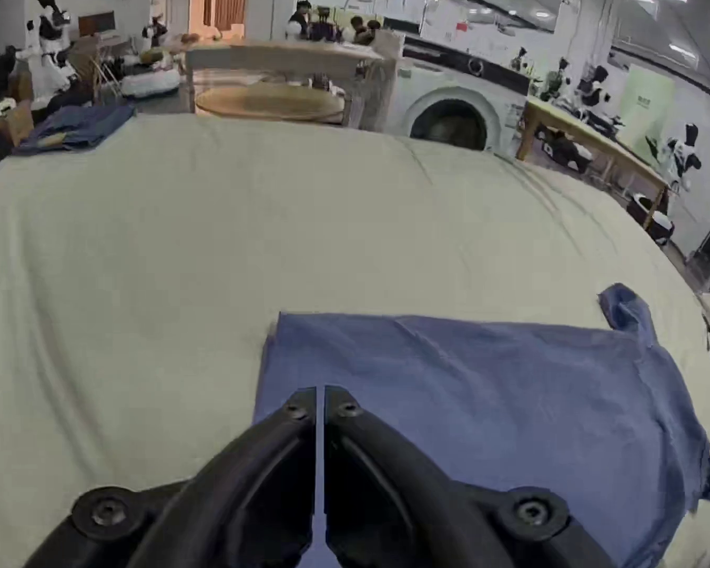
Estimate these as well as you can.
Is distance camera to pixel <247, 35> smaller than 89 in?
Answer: no
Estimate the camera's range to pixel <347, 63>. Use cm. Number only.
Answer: 97.6
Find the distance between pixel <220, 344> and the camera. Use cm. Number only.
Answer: 22.9
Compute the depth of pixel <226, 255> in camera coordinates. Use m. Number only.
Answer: 0.298
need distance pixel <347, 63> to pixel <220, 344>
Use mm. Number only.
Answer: 1193
